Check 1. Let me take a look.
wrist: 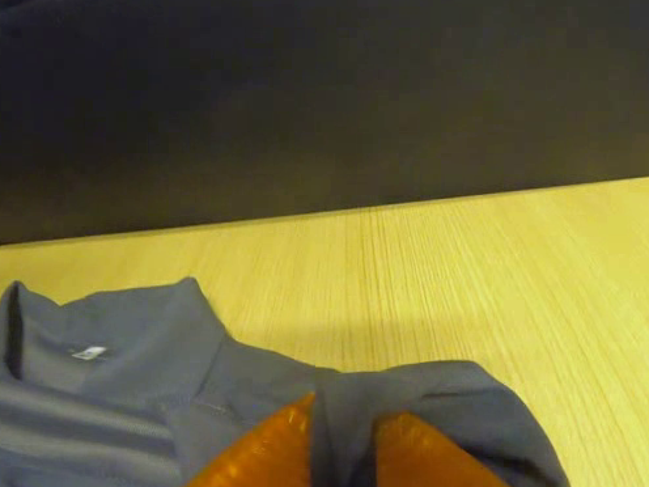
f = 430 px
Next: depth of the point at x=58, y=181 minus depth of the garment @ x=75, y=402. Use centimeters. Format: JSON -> {"result_cm": 13.0}
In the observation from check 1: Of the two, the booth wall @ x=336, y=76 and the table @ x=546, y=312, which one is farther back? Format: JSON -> {"result": "booth wall"}
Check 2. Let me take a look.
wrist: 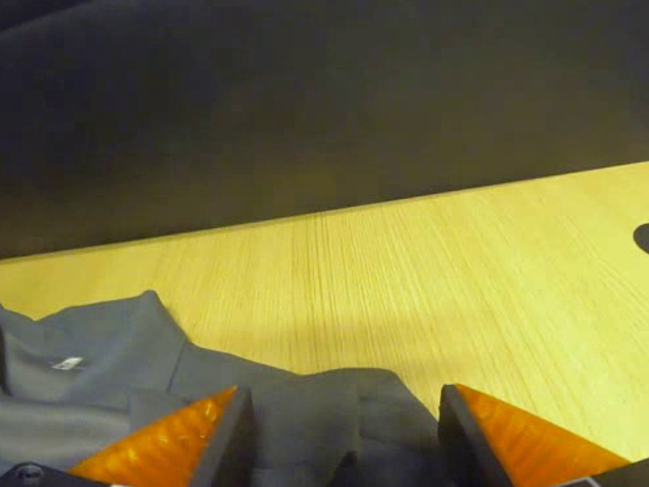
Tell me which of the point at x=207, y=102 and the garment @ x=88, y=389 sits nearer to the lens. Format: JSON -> {"result": "garment @ x=88, y=389"}
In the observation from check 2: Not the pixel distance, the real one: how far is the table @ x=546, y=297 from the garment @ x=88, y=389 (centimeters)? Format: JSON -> {"result_cm": 30.9}
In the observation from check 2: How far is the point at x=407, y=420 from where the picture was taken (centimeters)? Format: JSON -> {"result_cm": 19.0}
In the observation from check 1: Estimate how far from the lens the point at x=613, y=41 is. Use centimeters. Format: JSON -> {"result_cm": 21.0}
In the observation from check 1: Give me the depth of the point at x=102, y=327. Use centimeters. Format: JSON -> {"result_cm": 25.5}
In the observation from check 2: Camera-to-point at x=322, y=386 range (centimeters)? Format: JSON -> {"result_cm": 20.8}
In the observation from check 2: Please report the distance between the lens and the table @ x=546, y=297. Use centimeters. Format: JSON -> {"result_cm": 24.7}
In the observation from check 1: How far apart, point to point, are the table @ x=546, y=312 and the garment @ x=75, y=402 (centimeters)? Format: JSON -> {"result_cm": 27.5}
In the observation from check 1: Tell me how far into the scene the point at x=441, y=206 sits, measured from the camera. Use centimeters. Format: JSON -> {"result_cm": 33.7}
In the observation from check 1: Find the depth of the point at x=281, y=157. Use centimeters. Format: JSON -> {"result_cm": 30.6}
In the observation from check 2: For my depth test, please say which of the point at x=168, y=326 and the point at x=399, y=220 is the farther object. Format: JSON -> {"result": "point at x=399, y=220"}
